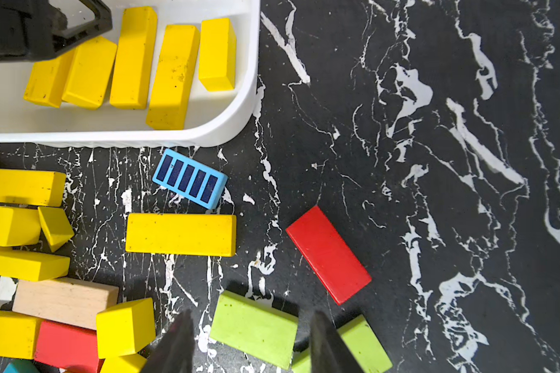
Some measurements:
Give the distance from the end effector fingertips to the green block at (254,328).
12.2 centimeters.
up or down, gripper frame, gripper line to the yellow block at (181,37), how far
Up: 6.9 centimeters.
right shift needed to reach the yellow block at (181,37)? Return a boolean.
False
How far should you strafe to line up with the red block at (341,272)?
Right: 6.1 centimeters.
